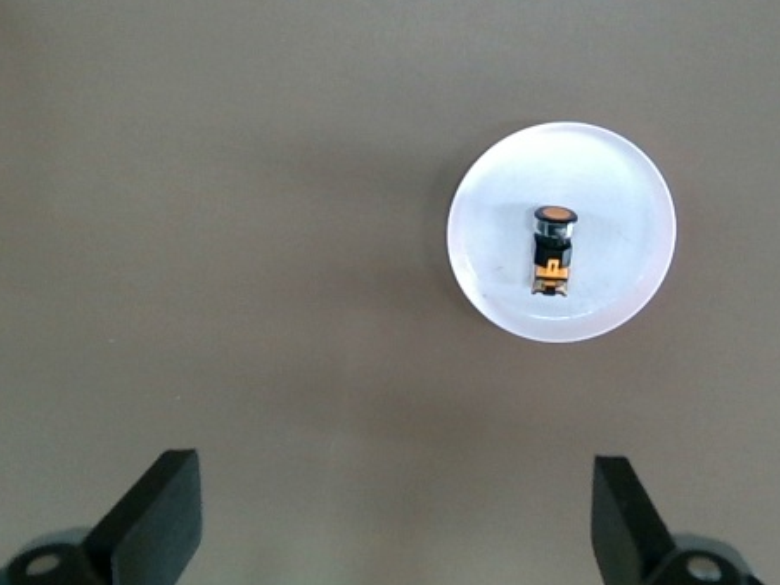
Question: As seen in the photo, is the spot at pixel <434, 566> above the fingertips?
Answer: No.

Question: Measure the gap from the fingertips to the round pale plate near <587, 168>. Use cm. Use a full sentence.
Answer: The distance from the fingertips to the round pale plate near <587, 168> is 41.2 centimetres.

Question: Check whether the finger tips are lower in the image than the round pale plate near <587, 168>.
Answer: Yes.

